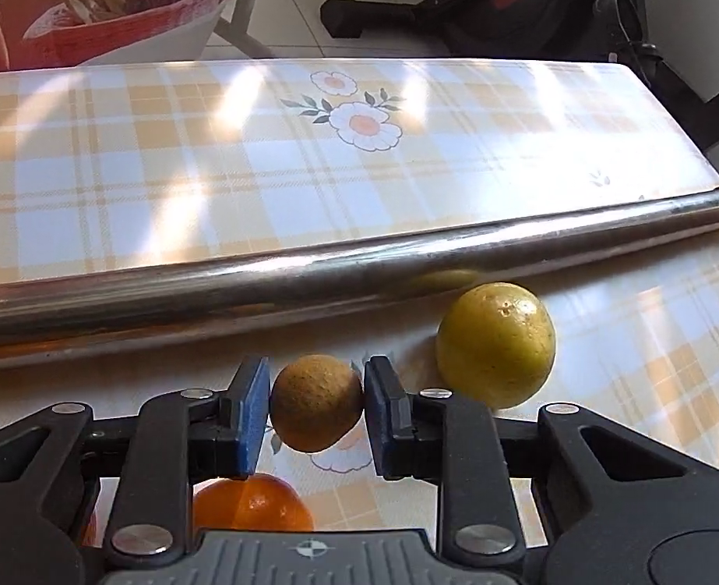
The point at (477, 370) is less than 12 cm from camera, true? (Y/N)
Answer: N
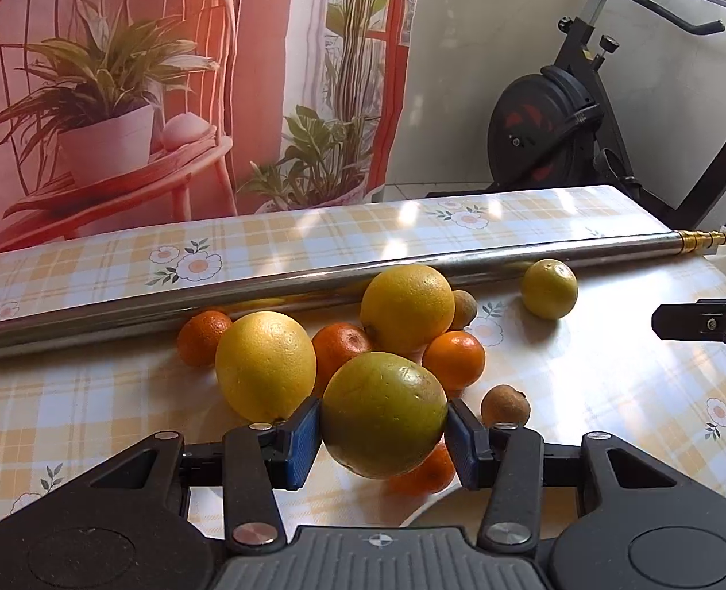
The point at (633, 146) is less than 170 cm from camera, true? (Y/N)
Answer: Y
